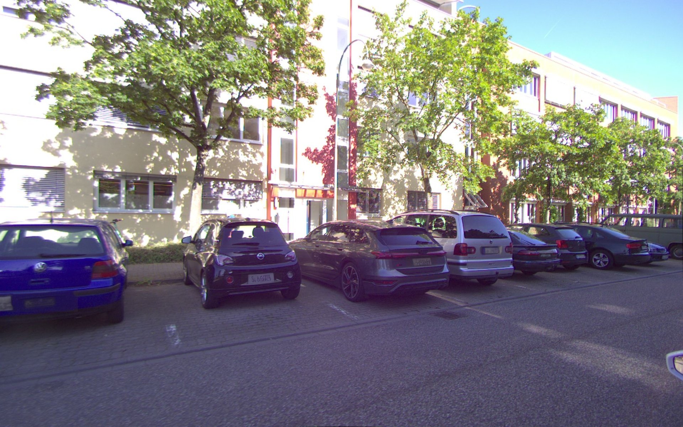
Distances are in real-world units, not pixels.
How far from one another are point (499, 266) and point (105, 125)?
1516 cm

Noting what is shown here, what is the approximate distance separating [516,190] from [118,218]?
21228 millimetres

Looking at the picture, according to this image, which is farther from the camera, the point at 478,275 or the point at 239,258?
the point at 478,275

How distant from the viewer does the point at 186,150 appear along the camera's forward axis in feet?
51.0

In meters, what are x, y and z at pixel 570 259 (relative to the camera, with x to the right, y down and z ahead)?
(6.91, 1.27, 10.69)

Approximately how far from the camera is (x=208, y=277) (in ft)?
18.5

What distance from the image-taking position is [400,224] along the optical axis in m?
6.80

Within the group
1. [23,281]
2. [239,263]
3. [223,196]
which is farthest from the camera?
[223,196]

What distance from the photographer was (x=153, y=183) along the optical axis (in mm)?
18459

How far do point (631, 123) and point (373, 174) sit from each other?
22157 mm

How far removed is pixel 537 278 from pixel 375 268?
5.86 meters

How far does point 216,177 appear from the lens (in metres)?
16.2

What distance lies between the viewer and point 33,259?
4303 millimetres

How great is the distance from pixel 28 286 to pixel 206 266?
2126 millimetres

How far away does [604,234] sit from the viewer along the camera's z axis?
11.4m

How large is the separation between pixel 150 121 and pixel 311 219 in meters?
10.7

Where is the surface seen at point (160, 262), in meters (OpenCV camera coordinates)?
(-5.39, 1.33, 10.32)

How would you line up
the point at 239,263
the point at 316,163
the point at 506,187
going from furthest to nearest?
the point at 506,187, the point at 316,163, the point at 239,263

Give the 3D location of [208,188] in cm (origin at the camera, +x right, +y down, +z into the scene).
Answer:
(-628, -121, 1619)

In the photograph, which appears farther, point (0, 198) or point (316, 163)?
point (316, 163)

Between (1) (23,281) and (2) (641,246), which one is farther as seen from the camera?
(2) (641,246)

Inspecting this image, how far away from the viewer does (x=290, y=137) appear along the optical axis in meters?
17.7

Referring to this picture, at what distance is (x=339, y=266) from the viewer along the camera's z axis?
687 cm
